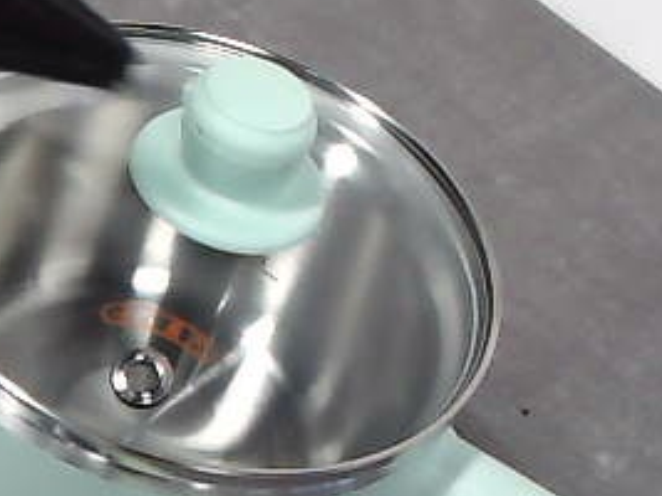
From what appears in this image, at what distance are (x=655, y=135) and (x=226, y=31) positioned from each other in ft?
0.862

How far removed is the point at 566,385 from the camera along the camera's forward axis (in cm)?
51.0

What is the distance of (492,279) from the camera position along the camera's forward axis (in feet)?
0.991

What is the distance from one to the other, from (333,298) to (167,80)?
85 mm

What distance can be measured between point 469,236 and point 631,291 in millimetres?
286

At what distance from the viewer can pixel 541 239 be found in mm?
583

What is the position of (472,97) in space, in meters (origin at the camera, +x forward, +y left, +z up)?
(0.654, -0.079, 0.084)

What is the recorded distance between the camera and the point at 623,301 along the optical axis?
0.568m

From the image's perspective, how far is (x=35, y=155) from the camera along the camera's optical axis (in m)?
0.304

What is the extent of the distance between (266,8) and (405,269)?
0.368m

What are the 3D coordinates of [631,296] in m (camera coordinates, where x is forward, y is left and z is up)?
(0.572, -0.150, -0.025)

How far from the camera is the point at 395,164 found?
327 millimetres

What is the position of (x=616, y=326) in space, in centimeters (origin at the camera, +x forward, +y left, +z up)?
(55.3, -13.8, -3.9)

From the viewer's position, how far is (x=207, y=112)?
0.260 meters

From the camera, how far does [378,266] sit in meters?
0.315

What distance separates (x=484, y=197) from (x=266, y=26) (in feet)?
0.516

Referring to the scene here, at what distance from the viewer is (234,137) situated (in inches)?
10.19
